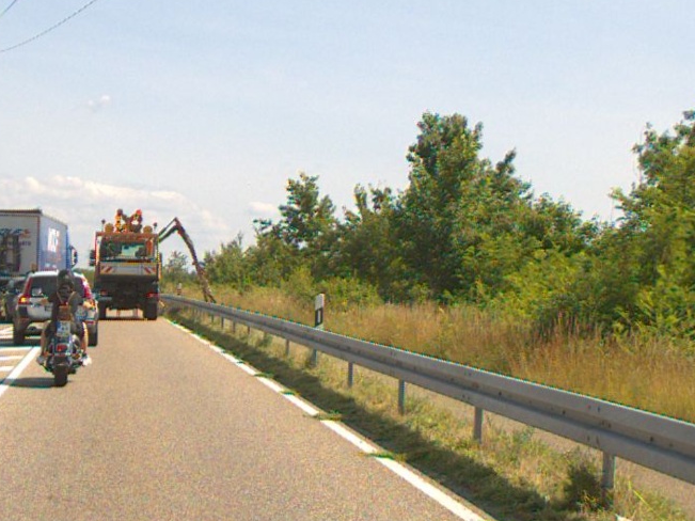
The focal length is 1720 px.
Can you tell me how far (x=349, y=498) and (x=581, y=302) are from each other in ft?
52.8

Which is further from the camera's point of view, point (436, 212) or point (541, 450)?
point (436, 212)

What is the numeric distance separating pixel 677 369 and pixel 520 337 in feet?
22.7

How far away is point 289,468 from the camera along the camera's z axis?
13786 mm

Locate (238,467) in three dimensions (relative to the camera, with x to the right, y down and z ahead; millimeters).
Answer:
(-862, 1567, 13690)

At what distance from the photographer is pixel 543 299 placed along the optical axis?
103ft

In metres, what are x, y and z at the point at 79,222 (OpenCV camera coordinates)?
(-10.95, -1.49, 70.03)

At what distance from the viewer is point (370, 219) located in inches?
2842

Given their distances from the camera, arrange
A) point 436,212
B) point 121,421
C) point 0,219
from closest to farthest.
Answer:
point 121,421 → point 436,212 → point 0,219

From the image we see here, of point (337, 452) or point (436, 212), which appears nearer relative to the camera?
point (337, 452)

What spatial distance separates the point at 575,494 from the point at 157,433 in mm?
5818

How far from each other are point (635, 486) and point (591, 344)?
470 inches

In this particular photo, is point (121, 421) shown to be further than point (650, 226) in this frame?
No

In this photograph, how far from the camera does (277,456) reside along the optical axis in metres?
14.7

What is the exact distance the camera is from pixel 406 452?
15.0 m

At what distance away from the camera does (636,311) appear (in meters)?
29.2

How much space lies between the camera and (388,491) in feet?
40.7

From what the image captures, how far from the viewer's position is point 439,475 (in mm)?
13487

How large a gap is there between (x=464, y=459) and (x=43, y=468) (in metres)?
3.39

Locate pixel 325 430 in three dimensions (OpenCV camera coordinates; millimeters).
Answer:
(-235, 1623, 17380)

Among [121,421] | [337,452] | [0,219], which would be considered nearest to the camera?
[337,452]

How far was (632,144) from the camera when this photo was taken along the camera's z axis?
4454 centimetres

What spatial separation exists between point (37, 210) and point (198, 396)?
49.3 m
